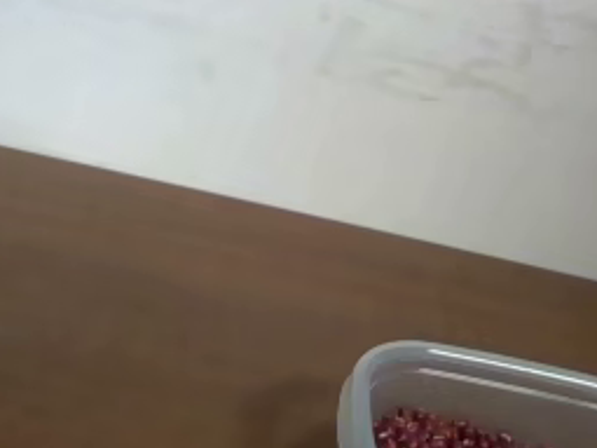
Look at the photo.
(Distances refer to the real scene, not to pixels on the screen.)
- point (x=216, y=216) distance from point (x=495, y=221): 0.227 m
- 3D distance between point (x=78, y=170) and point (x=371, y=50): 0.248 m
- sensor-to-point (x=371, y=50) distance: 0.581 m
- point (x=495, y=221) depth from viewpoint: 0.630 m
- distance between point (x=371, y=10) and point (x=282, y=163): 0.133 m
- point (x=78, y=170) observed depth: 0.612 m
- point (x=282, y=163) camera range: 0.618 m
